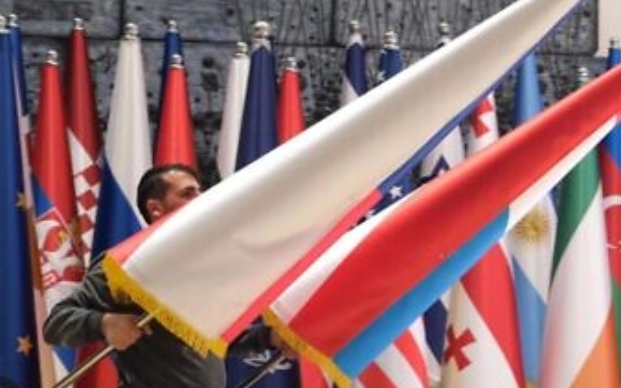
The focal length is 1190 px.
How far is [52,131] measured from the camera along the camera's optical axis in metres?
3.76

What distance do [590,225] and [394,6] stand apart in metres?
1.08

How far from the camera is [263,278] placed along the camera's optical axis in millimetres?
2005

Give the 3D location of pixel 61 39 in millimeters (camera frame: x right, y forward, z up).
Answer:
(-860, 4128, 533)

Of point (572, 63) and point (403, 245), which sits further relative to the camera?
point (572, 63)

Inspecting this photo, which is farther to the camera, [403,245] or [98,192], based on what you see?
[98,192]

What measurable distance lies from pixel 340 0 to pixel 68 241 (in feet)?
4.37

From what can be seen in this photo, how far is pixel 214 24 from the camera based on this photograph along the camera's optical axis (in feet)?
13.8

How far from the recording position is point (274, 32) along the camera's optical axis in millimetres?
4234

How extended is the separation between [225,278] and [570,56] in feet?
8.84

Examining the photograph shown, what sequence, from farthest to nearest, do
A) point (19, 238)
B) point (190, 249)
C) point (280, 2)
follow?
1. point (280, 2)
2. point (19, 238)
3. point (190, 249)

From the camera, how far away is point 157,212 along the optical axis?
2.96 m

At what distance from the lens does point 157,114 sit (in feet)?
13.5

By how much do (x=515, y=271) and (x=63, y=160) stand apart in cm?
151

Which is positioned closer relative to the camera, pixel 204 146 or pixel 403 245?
pixel 403 245

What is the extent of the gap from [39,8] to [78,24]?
10.2 inches

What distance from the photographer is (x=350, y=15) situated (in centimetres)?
429

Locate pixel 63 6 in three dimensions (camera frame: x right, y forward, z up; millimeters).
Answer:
(-854, 4132, 647)

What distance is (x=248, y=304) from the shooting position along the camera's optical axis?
200 centimetres

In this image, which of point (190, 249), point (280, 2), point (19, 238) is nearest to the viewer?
point (190, 249)

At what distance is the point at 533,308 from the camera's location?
12.9 feet

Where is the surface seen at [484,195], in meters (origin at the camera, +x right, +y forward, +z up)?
(0.32, 2.19, 0.00)

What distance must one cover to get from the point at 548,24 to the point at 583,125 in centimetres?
20
